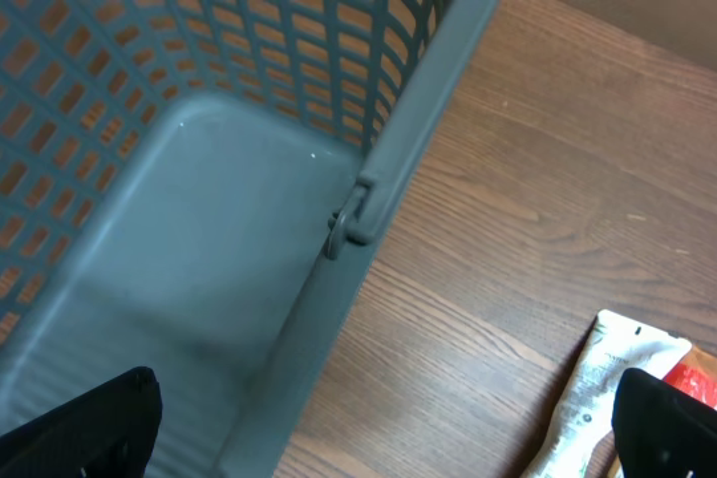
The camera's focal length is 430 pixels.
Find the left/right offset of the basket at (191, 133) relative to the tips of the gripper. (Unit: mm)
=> 186 mm left.
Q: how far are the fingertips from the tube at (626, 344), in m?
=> ~0.345 m.
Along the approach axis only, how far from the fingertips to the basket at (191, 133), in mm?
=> ~353 mm.
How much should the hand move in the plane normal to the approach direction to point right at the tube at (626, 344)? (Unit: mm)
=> 208 mm right; 167 mm down.
